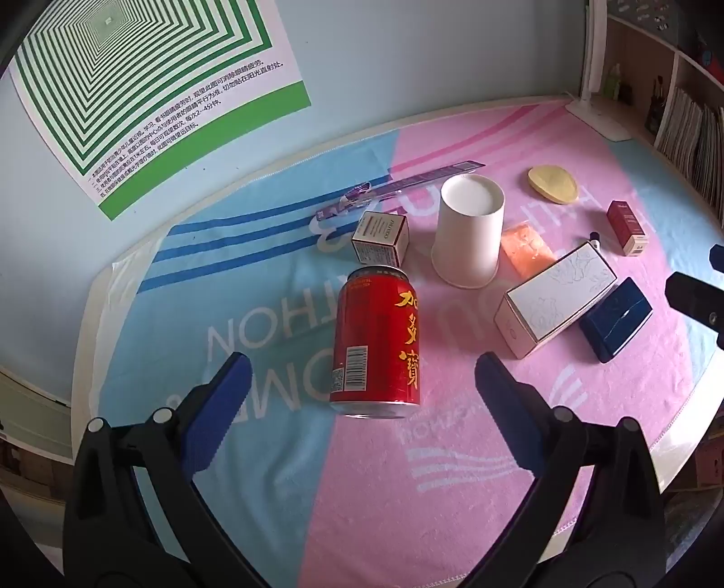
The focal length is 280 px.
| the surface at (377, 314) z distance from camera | 193 millimeters |
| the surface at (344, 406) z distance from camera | 170 millimeters |
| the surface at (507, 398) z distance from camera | 79 millimeters |
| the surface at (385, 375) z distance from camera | 170 millimeters |
